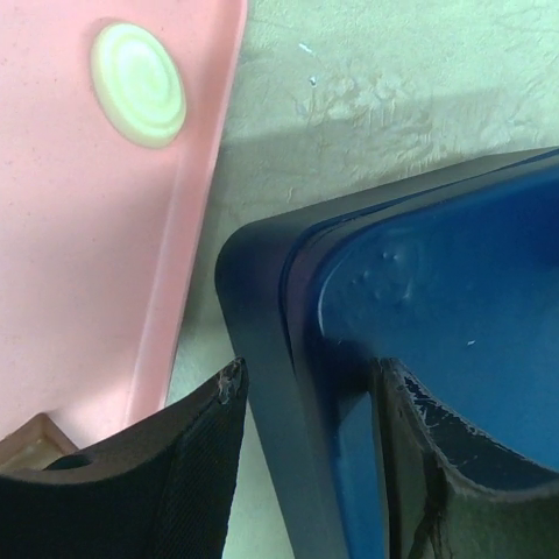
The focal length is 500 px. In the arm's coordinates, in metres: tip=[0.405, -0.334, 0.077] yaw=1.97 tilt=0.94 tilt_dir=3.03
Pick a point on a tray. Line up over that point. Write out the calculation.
Tray: at (23, 220)
Going straight down, the gripper lands at: (319, 368)
Offset right in the picture ~ -0.072 m
Offset up in the picture ~ 0.043 m
Picture right, in the arm's axes = (cos(yaw), sin(yaw)) = (cos(1.97), sin(1.97)) = (-0.389, 0.921)
Picture up, in the arm's axes = (-sin(yaw), cos(yaw)) = (-0.921, -0.389)
Move = offset right * picture right + offset up * picture up = -0.072 * (-0.389, 0.921) + 0.043 * (-0.921, -0.389) = (-0.012, -0.083) m
Target = tip + move = (0.405, -0.334) + (-0.012, -0.083) = (0.393, -0.417) m
Length of the move = sqrt((-0.012)**2 + (-0.083)**2) = 0.084 m
Lined up before the move (within 0.02 m)? 0.084 >= 0.02, so no
